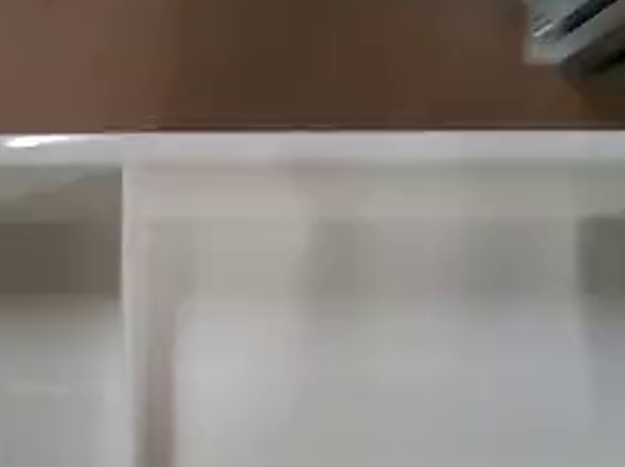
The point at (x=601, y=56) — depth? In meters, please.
Looks like 0.469 m.
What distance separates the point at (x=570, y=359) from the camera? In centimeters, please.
Roughly 19.6 cm from the viewpoint.
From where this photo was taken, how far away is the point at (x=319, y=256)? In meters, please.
0.190 m or so.
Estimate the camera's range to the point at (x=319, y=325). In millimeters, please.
Maybe 188 mm.
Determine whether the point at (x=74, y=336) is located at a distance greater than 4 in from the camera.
yes
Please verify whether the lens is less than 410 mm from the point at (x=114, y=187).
yes
